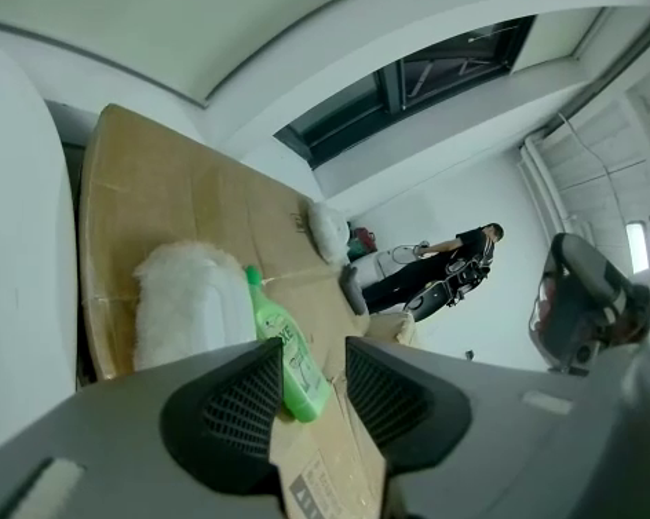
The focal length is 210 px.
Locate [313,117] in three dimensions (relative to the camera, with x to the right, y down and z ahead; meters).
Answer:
(-0.076, -0.944, 1.202)

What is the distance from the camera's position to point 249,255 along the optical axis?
1.057 feet

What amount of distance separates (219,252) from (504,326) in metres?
3.288

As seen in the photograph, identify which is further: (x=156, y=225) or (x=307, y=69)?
(x=307, y=69)

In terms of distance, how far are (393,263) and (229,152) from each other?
2000 millimetres

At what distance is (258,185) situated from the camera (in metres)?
0.405

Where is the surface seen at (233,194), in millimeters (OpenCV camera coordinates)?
(-156, -109, 326)

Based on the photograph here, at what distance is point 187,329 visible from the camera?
0.135m

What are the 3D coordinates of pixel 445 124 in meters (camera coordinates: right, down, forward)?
(0.695, -0.758, 0.950)

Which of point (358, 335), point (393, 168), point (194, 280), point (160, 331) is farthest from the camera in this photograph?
point (393, 168)

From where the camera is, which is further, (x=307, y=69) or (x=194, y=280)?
(x=307, y=69)

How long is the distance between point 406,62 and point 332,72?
108.6 cm

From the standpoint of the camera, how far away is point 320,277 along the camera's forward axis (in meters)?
0.519

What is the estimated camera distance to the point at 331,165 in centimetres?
122.4

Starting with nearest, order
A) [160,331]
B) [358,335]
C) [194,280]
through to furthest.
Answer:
[160,331] → [194,280] → [358,335]

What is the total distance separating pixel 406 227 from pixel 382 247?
39.8cm

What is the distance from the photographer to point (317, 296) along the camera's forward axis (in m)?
0.476

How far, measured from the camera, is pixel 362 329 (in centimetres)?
64.6

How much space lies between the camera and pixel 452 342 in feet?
8.046

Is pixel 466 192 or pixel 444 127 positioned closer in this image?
pixel 444 127

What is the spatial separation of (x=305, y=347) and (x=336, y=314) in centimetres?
23.2

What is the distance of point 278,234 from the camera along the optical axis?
0.420m

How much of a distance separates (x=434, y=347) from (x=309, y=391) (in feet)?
9.525
